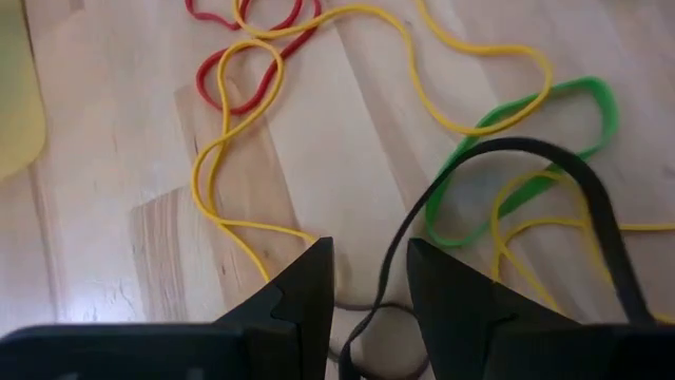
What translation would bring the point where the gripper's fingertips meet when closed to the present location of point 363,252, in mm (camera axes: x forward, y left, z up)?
(25, 1, -4)

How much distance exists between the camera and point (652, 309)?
0.11 meters

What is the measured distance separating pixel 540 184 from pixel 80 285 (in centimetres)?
21.6

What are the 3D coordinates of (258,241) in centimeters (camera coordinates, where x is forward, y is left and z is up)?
(14.8, 3.5, -2.1)

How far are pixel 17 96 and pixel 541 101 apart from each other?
271mm

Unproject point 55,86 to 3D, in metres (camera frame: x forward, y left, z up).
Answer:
(0.196, 0.165, 0.062)

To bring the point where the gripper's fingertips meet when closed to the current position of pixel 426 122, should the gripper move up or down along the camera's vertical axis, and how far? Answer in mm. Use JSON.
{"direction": "up", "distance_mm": 47}

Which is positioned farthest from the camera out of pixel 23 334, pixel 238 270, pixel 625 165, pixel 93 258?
pixel 93 258

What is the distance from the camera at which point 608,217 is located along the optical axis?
0.11m

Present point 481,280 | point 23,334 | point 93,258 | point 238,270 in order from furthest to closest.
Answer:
point 93,258 → point 238,270 → point 481,280 → point 23,334

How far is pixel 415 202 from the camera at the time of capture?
0.13 meters

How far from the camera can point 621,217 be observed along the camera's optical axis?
0.366 feet

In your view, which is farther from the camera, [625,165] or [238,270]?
[238,270]

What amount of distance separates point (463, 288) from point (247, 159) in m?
0.11

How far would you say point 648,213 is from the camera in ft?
0.36

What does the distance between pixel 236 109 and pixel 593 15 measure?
145mm

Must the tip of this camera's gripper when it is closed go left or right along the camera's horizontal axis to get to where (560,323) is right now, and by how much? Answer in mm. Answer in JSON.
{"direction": "right", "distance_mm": 27}

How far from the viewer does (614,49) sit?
11.8 cm

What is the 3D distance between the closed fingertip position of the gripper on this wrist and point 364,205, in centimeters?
3.0

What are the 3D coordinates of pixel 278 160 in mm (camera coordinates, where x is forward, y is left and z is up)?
(150, 27, 14)

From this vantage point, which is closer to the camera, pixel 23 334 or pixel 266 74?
pixel 23 334

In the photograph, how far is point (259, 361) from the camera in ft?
0.12

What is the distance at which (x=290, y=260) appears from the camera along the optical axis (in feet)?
0.47

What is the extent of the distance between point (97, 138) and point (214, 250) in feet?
0.32

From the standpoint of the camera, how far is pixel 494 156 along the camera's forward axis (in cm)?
12.5

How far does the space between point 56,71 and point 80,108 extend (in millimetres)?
33
